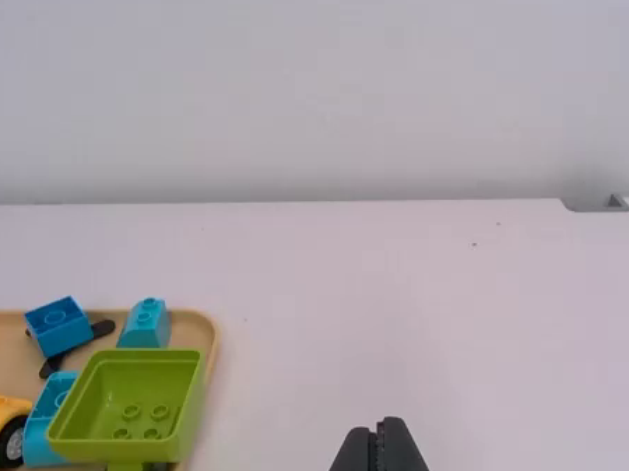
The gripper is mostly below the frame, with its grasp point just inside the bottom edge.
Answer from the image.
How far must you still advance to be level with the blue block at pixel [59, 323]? Around 23.2 cm forward.
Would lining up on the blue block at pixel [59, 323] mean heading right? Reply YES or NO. NO.
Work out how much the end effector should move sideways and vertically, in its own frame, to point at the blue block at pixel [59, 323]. The gripper should go 20.9 cm left and 12.6 cm down.
